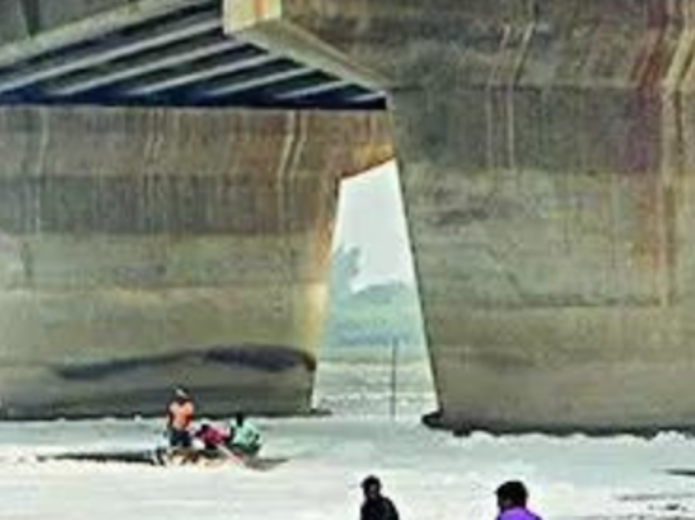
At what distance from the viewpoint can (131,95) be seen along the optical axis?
62.1 metres

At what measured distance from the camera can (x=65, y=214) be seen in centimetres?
6170

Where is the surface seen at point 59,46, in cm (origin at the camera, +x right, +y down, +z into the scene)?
(-519, -387, 5085)

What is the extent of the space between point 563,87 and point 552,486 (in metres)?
11.1

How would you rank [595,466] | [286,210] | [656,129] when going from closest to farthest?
[595,466] < [656,129] < [286,210]

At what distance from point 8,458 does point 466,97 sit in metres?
9.60

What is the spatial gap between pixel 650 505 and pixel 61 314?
3205 centimetres

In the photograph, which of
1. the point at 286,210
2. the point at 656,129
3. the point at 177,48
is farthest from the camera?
the point at 286,210

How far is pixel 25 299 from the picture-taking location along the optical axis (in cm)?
6219

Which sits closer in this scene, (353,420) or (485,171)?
(485,171)

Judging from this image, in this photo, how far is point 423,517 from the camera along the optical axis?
100 feet

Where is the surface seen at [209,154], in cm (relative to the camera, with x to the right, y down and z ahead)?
(-306, -236, 6227)

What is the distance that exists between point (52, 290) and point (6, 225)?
176 cm

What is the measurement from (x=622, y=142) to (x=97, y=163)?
20.9 meters

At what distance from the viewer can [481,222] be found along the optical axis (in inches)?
1705

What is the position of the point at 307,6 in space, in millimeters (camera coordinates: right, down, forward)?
(-584, -3746, 41229)

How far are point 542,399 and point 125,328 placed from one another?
20.5 meters

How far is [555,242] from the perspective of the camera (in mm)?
43253

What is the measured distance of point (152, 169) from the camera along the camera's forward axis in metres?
62.3

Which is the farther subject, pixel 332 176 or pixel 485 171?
pixel 332 176

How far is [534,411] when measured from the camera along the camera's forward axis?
1695 inches

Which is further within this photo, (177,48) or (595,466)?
(177,48)

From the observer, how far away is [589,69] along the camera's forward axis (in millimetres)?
43225
